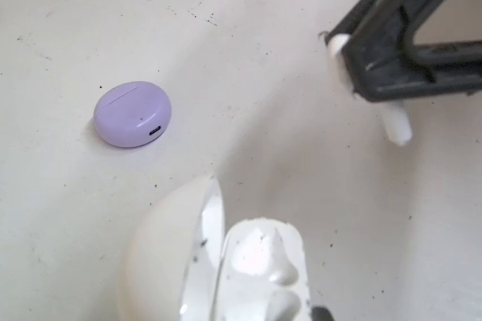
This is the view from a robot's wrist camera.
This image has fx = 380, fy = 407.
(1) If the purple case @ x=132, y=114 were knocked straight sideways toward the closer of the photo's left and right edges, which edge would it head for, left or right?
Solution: left
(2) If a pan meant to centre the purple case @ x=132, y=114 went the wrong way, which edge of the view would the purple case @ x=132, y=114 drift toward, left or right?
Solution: left
